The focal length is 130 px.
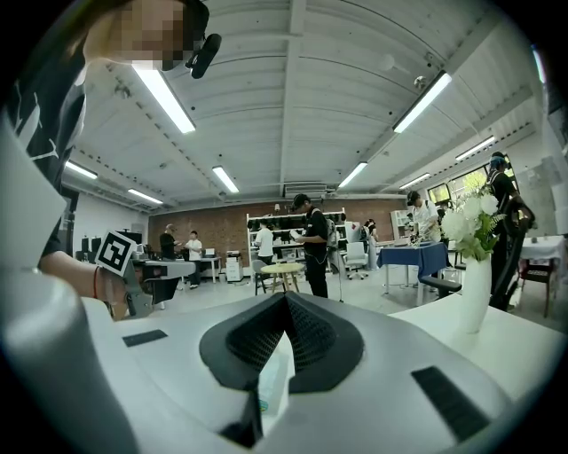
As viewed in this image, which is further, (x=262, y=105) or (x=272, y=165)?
(x=272, y=165)

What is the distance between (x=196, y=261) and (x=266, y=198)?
2905 mm

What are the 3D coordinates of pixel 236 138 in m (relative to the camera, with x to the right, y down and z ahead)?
(-0.854, -1.543, 2.024)

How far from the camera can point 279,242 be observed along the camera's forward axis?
3724 mm

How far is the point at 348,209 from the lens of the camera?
4300mm

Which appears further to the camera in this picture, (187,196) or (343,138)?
(187,196)

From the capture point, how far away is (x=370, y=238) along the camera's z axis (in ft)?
11.150

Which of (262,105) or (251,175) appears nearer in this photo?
(262,105)

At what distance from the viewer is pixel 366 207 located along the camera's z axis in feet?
14.322

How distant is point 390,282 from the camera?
7.204 ft

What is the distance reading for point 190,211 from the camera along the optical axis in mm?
4325

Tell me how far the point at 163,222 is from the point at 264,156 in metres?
4.733

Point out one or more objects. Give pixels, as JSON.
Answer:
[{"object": "vase", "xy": [475, 285]}]

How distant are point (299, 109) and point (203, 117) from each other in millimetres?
1400

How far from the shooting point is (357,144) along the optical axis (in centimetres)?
232.8

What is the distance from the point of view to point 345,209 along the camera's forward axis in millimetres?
4299

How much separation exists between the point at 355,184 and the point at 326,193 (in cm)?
111.1

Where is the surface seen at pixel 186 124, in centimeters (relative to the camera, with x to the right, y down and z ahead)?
(-116.4, -121.1, 114.0)
